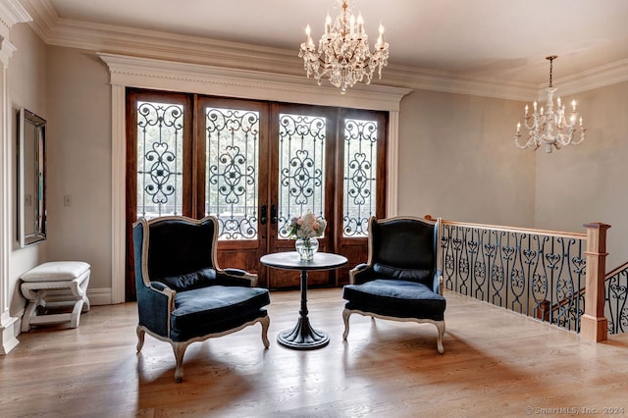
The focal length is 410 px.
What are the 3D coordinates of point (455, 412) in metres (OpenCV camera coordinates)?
(0.78, 1.12, 2.25)

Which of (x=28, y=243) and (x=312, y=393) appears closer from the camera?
(x=312, y=393)

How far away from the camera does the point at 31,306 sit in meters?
3.51

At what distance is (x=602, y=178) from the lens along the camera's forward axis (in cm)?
536

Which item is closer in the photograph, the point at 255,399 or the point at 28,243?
the point at 255,399

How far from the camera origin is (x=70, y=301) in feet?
12.8

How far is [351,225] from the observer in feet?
17.6

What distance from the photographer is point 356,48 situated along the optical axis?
290 centimetres

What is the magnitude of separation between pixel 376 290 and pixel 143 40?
3.56 metres

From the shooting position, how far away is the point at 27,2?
3438 millimetres

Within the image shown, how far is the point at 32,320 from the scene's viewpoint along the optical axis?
3471 mm

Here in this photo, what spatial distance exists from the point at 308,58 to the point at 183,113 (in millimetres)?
2189

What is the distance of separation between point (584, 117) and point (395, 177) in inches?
110

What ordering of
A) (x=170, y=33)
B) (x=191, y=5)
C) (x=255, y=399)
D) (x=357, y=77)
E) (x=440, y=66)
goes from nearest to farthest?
(x=255, y=399), (x=357, y=77), (x=191, y=5), (x=170, y=33), (x=440, y=66)

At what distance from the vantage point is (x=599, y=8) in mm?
3658

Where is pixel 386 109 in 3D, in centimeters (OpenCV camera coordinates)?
(95, -131, 536)

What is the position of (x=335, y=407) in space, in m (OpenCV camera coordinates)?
(0.12, 1.11, 2.28)

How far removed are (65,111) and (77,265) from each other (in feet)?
5.31

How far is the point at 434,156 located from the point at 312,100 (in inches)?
75.1

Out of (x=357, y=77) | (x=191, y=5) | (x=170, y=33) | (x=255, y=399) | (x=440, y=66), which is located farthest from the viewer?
(x=440, y=66)

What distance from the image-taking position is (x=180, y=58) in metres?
4.53

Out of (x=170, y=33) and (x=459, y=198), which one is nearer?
(x=170, y=33)

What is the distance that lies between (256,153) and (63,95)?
2.07 metres
